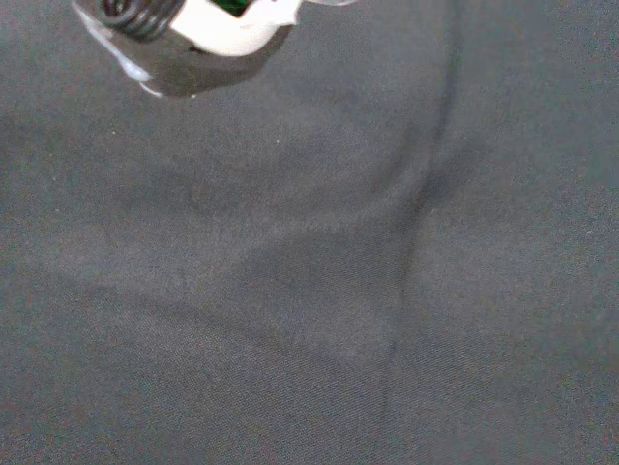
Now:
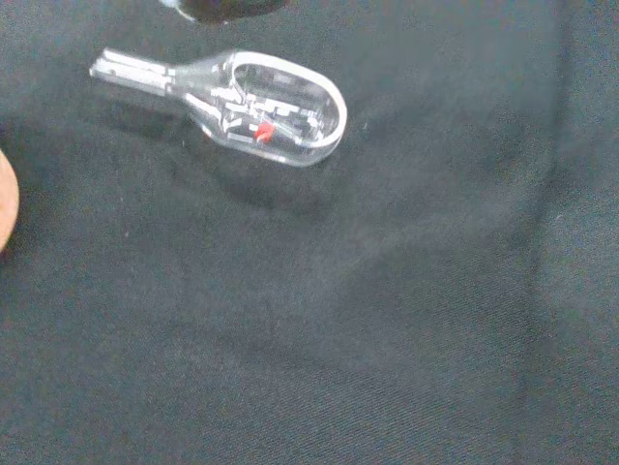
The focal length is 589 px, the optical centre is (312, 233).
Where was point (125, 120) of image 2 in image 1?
[60, 110]
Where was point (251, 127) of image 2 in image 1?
moved
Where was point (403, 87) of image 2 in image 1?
[313, 96]
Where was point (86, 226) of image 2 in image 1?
[20, 201]
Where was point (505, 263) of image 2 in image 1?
[387, 246]
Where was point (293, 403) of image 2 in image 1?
[200, 356]
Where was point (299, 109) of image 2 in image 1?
moved
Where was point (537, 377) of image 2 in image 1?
[405, 338]
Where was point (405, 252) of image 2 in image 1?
[305, 234]
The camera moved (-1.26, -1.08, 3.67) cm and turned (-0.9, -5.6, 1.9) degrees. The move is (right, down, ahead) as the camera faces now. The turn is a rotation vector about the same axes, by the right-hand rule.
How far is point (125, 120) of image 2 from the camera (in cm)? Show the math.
Match in image 1: (60, 110)
Lens distortion: small
With the camera's turn undone = (60, 110) rotated by (0.9, 5.6, -1.9) degrees = (121, 112)
Parallax in y = 112 - 120 = -8 px, too small to triangulate
Depth by eye: about 24.0 cm
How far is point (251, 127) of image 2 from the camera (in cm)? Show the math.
Match in image 1: it moved, so can't triangulate
Depth by eye: about 23.3 cm
